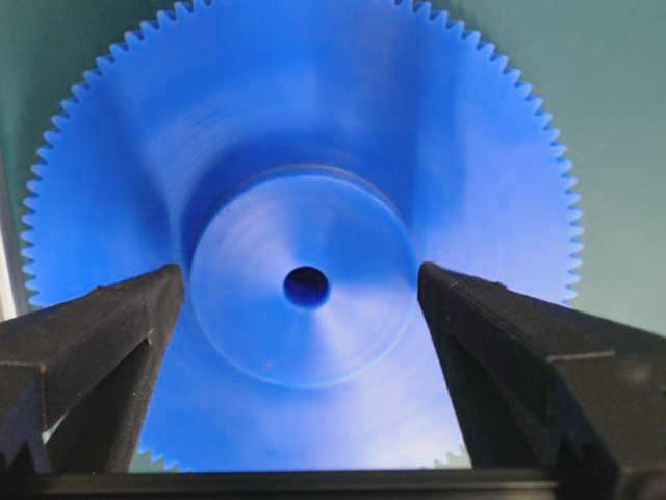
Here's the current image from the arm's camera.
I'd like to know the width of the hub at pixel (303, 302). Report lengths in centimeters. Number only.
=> 1.2
